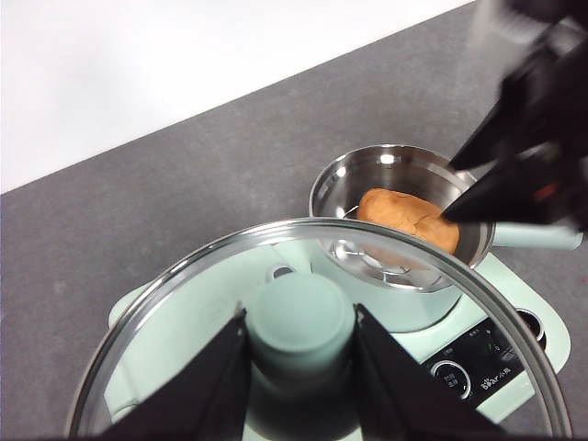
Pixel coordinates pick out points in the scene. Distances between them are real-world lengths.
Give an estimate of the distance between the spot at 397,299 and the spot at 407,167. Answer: Approximately 14.0 cm
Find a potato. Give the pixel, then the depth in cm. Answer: 406,218, 36.7 cm
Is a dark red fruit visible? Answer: No
